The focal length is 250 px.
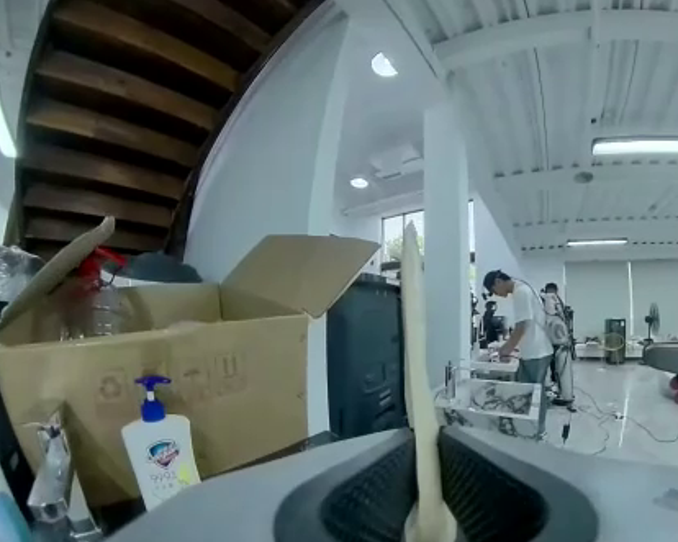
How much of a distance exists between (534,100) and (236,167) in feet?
7.277

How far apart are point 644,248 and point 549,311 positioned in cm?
414.4

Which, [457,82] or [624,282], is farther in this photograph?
[624,282]

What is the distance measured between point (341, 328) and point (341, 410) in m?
0.362

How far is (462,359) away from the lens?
1193 mm

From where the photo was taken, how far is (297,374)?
0.477 metres

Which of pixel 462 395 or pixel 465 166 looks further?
pixel 465 166

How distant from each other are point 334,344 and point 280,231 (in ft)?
1.669

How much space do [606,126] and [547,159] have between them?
76.4cm

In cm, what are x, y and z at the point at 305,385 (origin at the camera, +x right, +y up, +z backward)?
(-7.9, -23.3, -49.3)

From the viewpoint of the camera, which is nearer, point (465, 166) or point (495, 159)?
point (465, 166)

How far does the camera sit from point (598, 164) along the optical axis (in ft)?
5.614

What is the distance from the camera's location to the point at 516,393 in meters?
0.837

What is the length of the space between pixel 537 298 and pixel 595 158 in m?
1.954

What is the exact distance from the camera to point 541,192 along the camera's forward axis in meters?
2.594

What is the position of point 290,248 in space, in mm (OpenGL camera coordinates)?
(-153, 73, -820)

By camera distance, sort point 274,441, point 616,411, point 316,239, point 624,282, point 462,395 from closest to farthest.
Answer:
point 274,441
point 316,239
point 462,395
point 616,411
point 624,282

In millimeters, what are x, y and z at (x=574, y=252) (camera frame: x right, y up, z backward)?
(4406, 541, -3393)

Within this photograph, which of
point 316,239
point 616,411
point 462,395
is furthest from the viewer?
point 616,411

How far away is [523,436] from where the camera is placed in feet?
1.638

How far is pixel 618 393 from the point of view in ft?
5.191

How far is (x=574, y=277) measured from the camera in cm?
341.6

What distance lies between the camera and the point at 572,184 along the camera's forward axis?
202.0 cm
